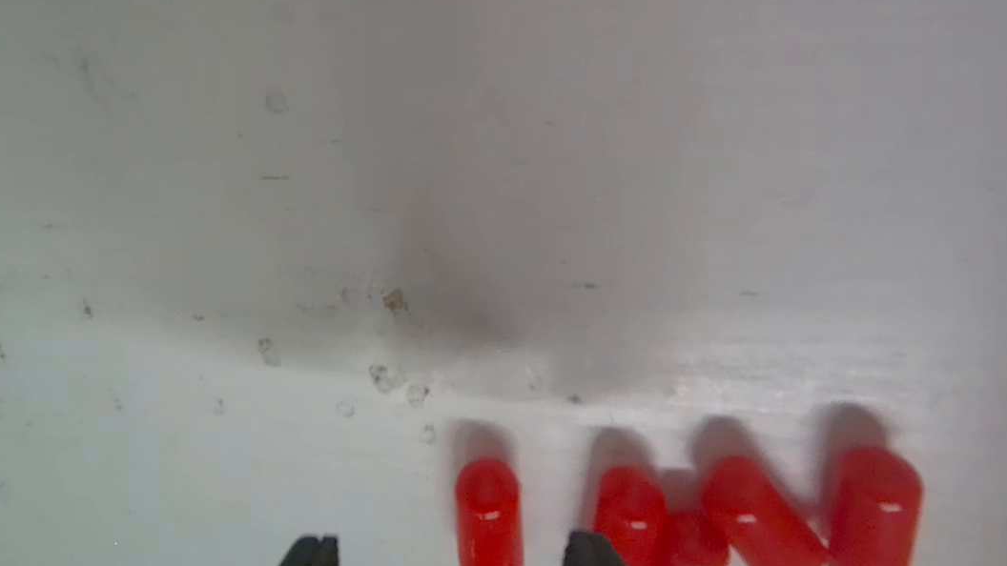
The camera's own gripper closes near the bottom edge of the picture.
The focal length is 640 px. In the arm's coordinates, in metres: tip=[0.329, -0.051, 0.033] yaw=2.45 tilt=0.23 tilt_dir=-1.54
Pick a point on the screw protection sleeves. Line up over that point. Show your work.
Screw protection sleeves: pixel (489, 535)
Where the gripper would land: (472, 470)
Gap right in the image: about 0.004 m
Gap up in the image: about -0.011 m
Image right, in the arm's axes = (cos(yaw), sin(yaw)) = (cos(2.45), sin(2.45)) = (-0.770, 0.638)
Image up, in the arm's axes = (-sin(yaw), cos(yaw)) = (-0.638, -0.770)
Move = gap right * image right + gap up * image up = 0.004 * (-0.770, 0.638) + (-0.011) * (-0.638, -0.770) = (0.004, 0.011) m
New position = tip + move = (0.329, -0.051) + (0.004, 0.011) = (0.333, -0.040) m
Distance to move = sqrt(0.004^2 + 0.011^2) = 0.012 m
Lined up before moving (within 0.02 m)? 0.012 < 0.02, so yes
